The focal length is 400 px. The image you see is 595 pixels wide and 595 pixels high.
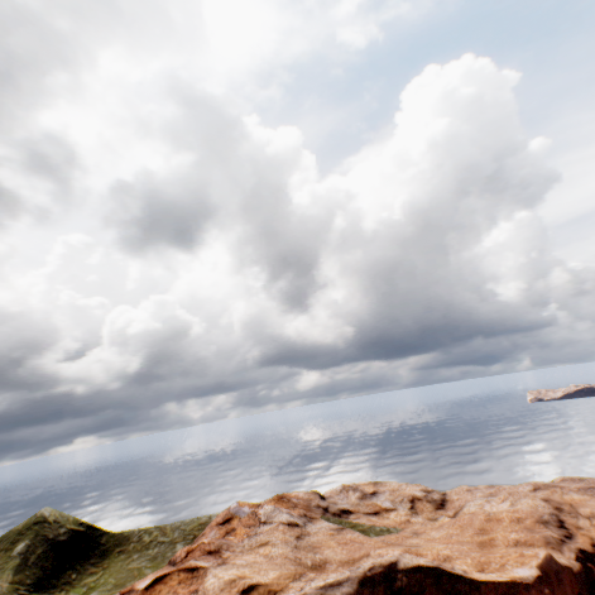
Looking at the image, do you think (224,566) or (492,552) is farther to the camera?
(492,552)

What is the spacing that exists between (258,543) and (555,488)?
33.1m

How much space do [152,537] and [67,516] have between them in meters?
6.84

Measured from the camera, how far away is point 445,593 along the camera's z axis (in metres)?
16.2

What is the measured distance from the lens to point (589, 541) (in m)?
29.4

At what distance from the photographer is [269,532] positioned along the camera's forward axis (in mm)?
23796

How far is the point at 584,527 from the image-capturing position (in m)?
32.6

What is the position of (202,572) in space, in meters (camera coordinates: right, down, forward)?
(-4.51, 13.17, 17.96)

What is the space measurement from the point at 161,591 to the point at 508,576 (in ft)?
52.8

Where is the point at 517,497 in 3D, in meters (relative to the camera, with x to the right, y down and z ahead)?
(20.60, 19.18, 37.25)

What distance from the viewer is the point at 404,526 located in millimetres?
33492

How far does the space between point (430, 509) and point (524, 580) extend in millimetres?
21882

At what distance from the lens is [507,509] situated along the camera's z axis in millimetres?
34564

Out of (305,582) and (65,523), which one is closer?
(305,582)

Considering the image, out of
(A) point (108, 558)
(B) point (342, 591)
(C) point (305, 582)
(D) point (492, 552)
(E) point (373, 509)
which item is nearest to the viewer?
(B) point (342, 591)

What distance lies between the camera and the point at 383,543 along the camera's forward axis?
25.0 m

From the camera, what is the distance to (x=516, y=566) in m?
19.9

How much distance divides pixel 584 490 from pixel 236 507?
3514 centimetres

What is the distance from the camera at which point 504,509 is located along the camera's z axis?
1376 inches

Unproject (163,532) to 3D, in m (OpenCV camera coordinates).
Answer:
(-10.38, 18.38, 29.47)

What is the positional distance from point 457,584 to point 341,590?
5.12 m

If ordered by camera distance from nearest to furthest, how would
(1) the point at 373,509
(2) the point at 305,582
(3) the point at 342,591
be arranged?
(3) the point at 342,591
(2) the point at 305,582
(1) the point at 373,509

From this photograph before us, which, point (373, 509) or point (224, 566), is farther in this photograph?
point (373, 509)
